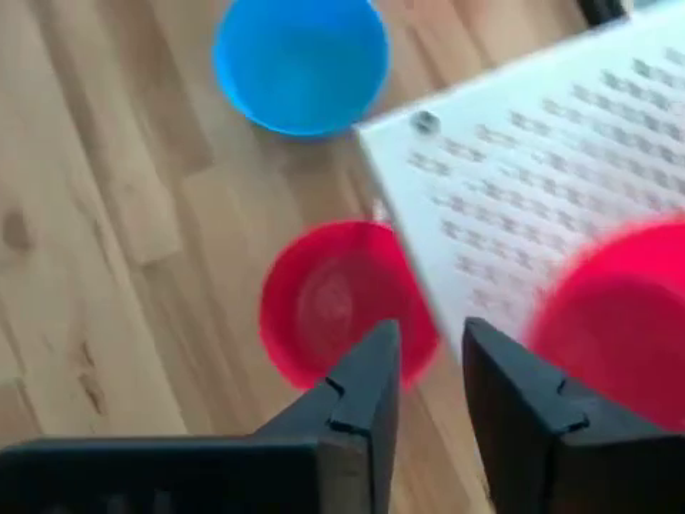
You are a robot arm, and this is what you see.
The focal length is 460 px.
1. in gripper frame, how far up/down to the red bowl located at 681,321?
In gripper coordinates, the vertical correction needed to align with the red bowl located at 681,321 is 3.2 cm down.
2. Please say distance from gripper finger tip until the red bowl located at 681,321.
The red bowl located at 681,321 sits 12.8 cm from the gripper's fingertips.
